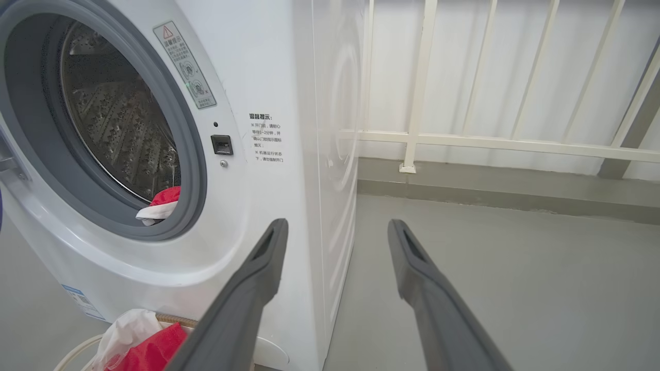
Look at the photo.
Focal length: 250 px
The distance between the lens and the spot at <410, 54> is 969 millimeters.
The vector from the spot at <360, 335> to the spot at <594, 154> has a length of 1181 millimeters.
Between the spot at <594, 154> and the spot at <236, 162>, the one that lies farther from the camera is the spot at <594, 154>.
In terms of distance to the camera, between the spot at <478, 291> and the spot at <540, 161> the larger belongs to the spot at <540, 161>.
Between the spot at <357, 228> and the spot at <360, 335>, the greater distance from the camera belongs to the spot at <357, 228>.
